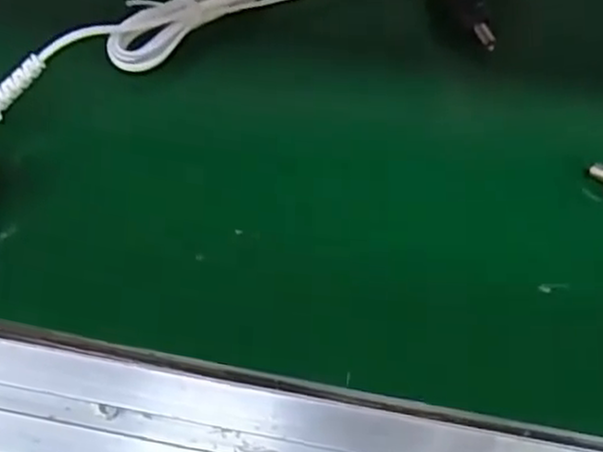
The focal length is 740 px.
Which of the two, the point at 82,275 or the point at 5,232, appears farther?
the point at 82,275

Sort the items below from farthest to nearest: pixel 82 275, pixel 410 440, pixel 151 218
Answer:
pixel 151 218 → pixel 82 275 → pixel 410 440

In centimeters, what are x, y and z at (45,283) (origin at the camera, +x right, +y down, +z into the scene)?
(-11.1, 2.5, 31.2)

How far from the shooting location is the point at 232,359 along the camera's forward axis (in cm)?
38.1

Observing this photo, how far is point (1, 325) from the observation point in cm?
26.3

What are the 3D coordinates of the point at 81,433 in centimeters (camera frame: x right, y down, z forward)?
(-7.5, 7.1, 24.6)

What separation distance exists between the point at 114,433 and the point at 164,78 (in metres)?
0.192

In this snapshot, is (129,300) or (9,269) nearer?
(9,269)

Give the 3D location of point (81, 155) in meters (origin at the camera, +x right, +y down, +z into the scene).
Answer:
(-0.101, -0.032, 0.331)

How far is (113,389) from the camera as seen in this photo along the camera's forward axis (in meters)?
0.251

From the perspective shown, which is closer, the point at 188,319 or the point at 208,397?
the point at 208,397

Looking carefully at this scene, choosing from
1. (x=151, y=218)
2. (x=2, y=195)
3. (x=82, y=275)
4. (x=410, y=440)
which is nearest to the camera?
(x=410, y=440)

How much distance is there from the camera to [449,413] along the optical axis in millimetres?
263

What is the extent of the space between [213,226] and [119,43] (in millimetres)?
114

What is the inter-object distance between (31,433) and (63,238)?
0.331ft

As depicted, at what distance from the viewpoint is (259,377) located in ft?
0.884

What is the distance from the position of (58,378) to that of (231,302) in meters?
0.143

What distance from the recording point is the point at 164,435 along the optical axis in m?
0.247

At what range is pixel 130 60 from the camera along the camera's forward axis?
12.12 inches

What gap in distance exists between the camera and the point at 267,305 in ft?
1.305

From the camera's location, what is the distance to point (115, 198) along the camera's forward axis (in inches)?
13.60

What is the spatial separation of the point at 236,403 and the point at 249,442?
13 mm

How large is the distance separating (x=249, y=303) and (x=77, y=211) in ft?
0.359
